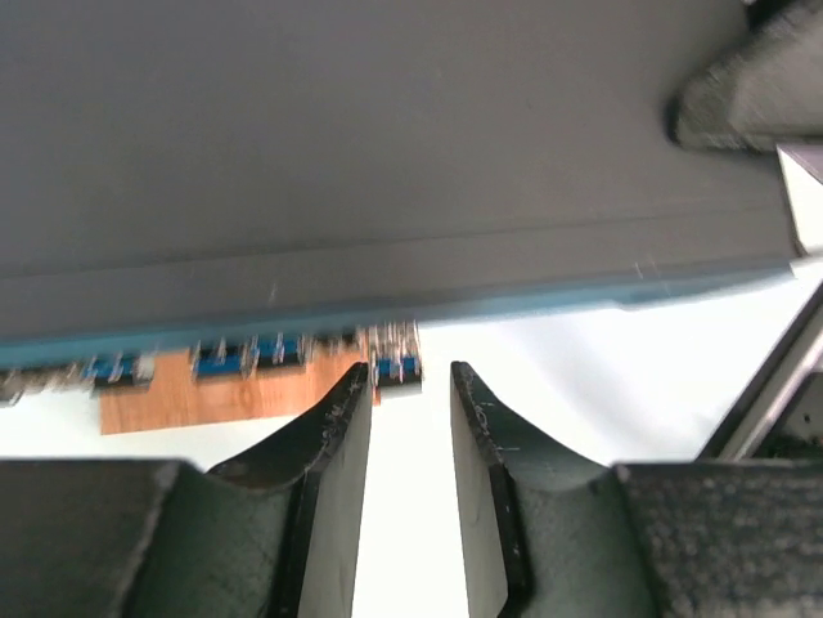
fingertip-to-wooden board @ 175,402 lateral offset	Left by 189 millimeters.
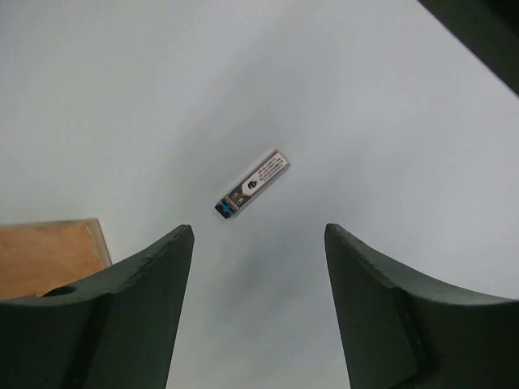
fingertip-to-wooden board @ 44,255 lateral offset	Left by 173 millimeters.
